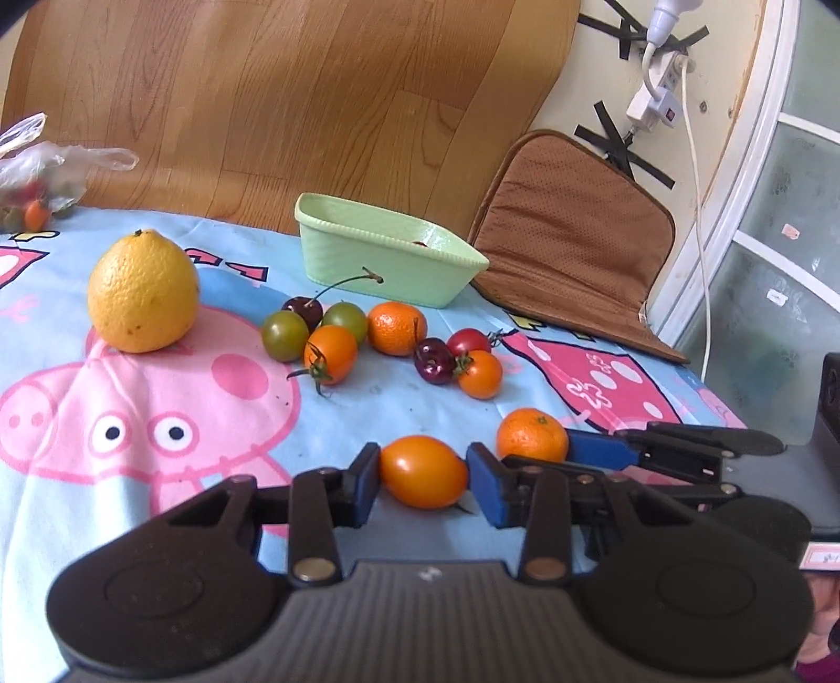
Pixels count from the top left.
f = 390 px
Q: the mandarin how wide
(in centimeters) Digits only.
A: 3.6
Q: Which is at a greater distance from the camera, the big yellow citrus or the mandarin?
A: mandarin
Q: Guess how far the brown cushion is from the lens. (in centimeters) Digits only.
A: 52.5
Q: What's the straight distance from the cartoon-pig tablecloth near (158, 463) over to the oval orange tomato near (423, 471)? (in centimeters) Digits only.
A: 10.3
